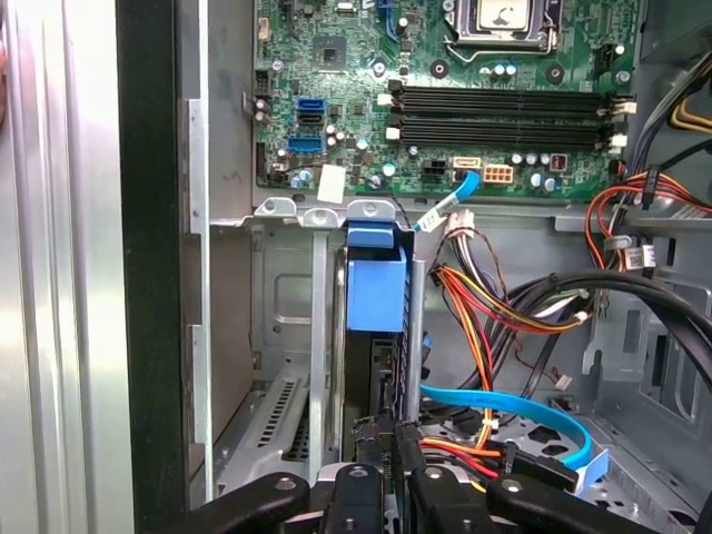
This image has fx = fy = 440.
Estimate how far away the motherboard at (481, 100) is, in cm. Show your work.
Actual size: about 24.2 cm
Edge pixels: (253, 100), (634, 100)
Size in the image = 634 - 253 = 381 px
Distance = focal length * actual size / size in the image = 440 * 24.2 / 381 = 27.9 cm
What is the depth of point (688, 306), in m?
0.207
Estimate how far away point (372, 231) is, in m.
0.153
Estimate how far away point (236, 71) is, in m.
0.258
